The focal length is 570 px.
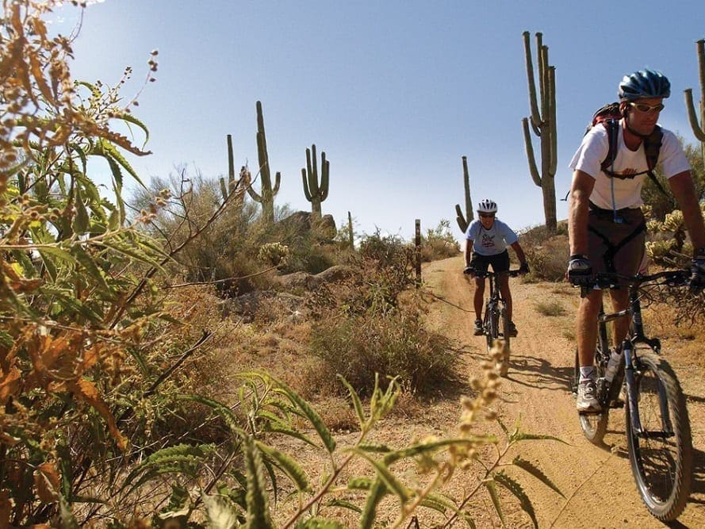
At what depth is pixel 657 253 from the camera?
13333 millimetres

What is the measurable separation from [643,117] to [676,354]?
4.04 metres

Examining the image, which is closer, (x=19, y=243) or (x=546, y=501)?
(x=19, y=243)

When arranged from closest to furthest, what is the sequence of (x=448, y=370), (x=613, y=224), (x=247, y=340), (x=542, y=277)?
(x=613, y=224) < (x=448, y=370) < (x=247, y=340) < (x=542, y=277)

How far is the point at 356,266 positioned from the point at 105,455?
1101 centimetres

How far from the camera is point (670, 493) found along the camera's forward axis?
294cm

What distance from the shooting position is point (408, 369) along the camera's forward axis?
5.95m

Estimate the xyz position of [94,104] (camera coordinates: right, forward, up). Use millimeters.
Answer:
(-516, 1144, 320)

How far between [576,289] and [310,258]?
31.7 feet

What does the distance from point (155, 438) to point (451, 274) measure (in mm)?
14572

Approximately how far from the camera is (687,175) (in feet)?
12.5

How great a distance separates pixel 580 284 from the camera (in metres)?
3.53

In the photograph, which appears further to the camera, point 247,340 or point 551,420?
point 247,340

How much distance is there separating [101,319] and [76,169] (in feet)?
1.03

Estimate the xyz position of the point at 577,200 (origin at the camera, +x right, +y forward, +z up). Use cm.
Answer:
(147, 371, 42)

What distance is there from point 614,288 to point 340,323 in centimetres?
361

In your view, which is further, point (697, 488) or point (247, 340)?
point (247, 340)

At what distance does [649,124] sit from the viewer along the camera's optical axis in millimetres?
3762

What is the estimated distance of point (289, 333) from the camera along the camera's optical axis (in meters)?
9.09

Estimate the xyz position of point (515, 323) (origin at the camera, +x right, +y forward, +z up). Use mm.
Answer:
(2890, 10080, -1053)

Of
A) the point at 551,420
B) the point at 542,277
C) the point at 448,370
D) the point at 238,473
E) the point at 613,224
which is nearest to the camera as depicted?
the point at 238,473

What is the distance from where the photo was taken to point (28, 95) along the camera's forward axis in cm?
83

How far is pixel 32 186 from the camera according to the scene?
1.21 m
